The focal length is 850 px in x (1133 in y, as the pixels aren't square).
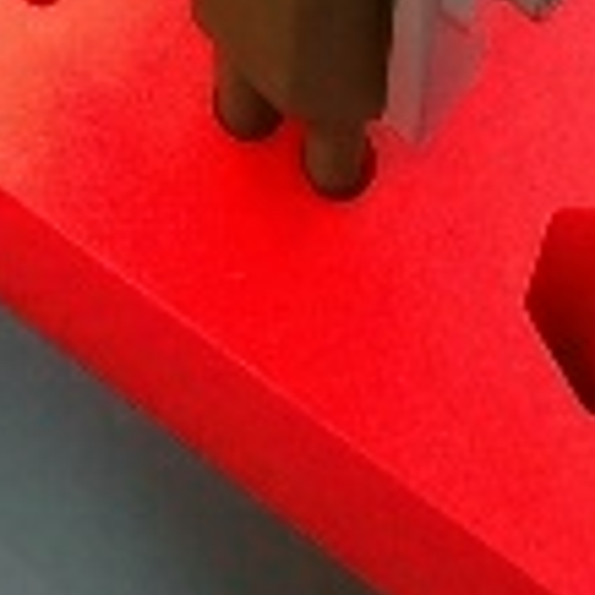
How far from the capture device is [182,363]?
165mm

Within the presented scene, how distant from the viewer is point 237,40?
139mm

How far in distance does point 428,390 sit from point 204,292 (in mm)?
42

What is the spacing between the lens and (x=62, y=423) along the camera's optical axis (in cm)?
19.4

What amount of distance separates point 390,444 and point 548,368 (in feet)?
0.104

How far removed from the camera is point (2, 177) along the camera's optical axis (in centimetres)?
15.8

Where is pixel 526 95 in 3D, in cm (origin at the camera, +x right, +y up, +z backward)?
(4.8, 3.2, -17.7)

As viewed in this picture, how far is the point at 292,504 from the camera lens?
18.4 cm

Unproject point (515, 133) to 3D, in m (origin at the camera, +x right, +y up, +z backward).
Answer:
(0.045, 0.025, -0.173)

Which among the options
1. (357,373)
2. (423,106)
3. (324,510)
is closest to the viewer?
(423,106)

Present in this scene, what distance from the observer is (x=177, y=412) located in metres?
0.184

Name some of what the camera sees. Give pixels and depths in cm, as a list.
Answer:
- red block (84, 177): 15.9 cm

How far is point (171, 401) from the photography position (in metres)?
0.182

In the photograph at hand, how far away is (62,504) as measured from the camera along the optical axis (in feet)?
0.618

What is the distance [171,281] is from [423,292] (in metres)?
0.046

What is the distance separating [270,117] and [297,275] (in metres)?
0.025

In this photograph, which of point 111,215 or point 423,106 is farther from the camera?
point 111,215
